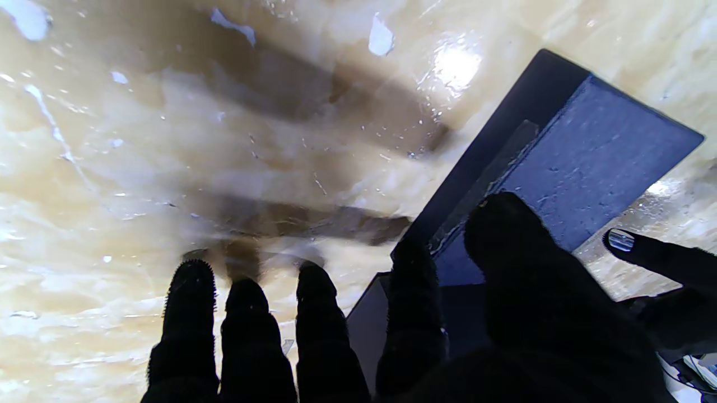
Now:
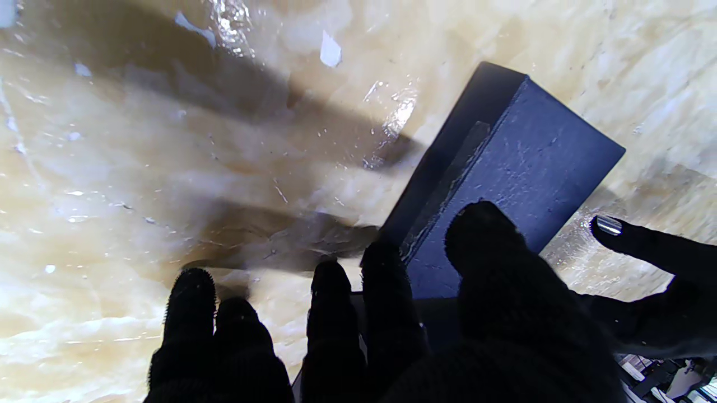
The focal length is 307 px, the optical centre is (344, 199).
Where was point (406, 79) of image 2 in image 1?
[464, 64]
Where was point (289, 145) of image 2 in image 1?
[331, 140]
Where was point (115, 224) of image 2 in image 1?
[163, 220]
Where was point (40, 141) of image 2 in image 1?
[85, 149]
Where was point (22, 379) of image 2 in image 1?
[92, 344]
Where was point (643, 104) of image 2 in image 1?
out of view
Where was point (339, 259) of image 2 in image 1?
[376, 244]
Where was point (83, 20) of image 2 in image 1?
[115, 25]
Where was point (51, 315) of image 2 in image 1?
[113, 295]
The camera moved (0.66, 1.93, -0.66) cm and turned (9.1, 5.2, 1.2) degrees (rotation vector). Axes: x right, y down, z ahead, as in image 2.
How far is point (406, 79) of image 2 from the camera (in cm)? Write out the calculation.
Match in image 1: (464, 64)
Lens distortion: small
Without the rotation = (464, 64) rotated by (-9.1, -5.2, -1.2) degrees = (425, 120)
Disparity in y = 120 − 79 = 41 px
Pixels from centre = 120 − 199 = -79 px
Depth = (focal length × move down − pixels from centre × move ahead) ÷ disparity = (307 × 1.93 − (-79) × (-0.66)) ÷ 41 = (592.51 − 52.14) ÷ 41 = 540.37 ÷ 41 = 13.2 cm
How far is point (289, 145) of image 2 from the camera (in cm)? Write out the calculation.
Match in image 1: (331, 140)
Lens distortion: small
Without the rotation = (331, 140) rotated by (-9.1, -5.2, -1.2) degrees = (303, 190)
Disparity in y = 190 − 145 = 45 px
Pixels from centre = 190 − 199 = -9 px
Depth = (focal length × move down − pixels from centre × move ahead) ÷ disparity = (307 × 1.93 − (-9) × (-0.66)) ÷ 45 = (592.51 − 5.94) ÷ 45 = 586.57 ÷ 45 = 13.0 cm
